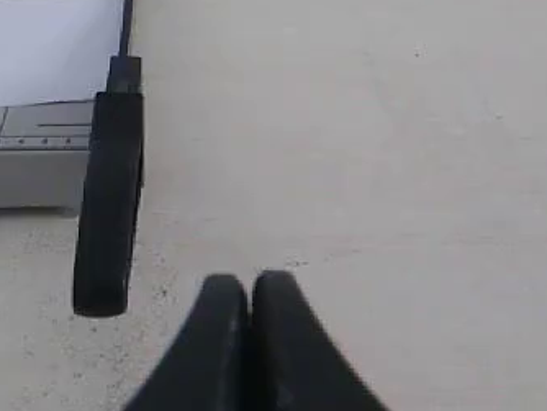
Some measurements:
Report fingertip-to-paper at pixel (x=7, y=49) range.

About 325 mm

